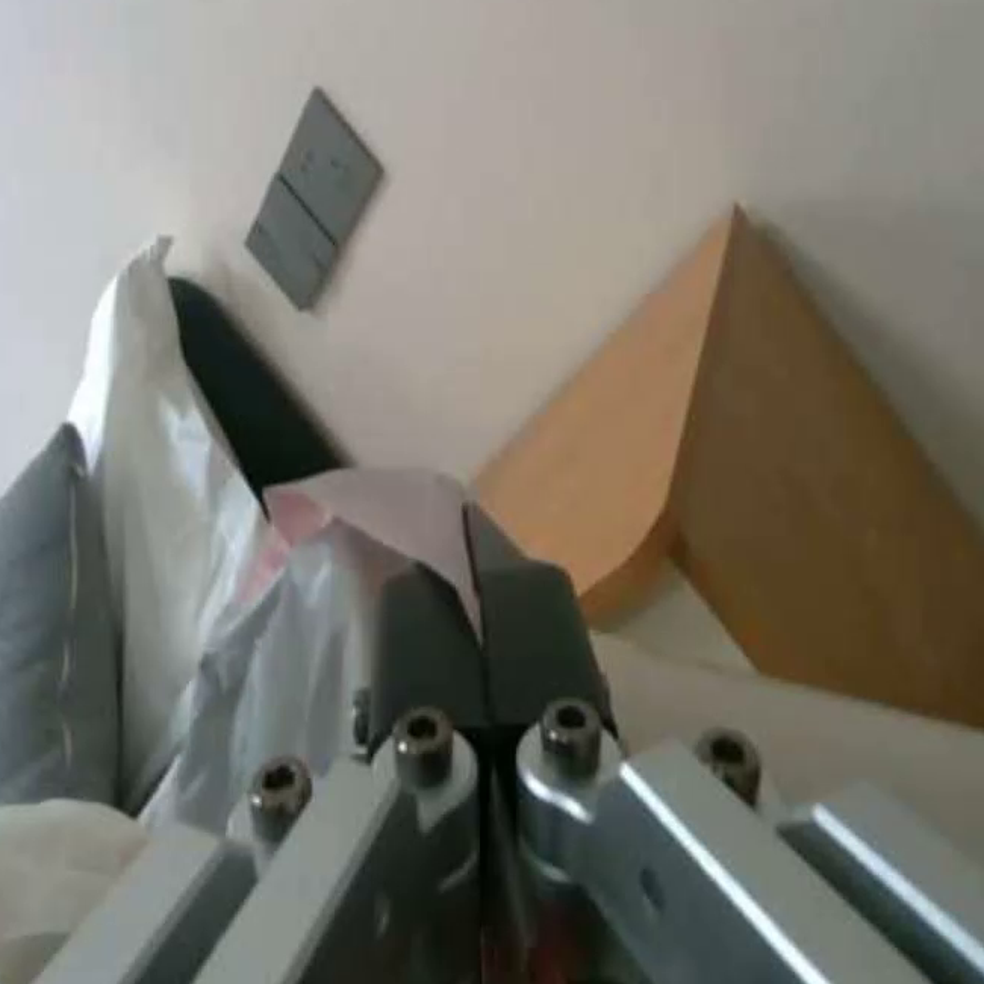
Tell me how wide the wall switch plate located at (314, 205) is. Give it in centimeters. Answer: 9.6 cm, roughly.
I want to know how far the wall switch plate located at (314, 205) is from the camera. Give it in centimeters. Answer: About 73.1 cm from the camera.
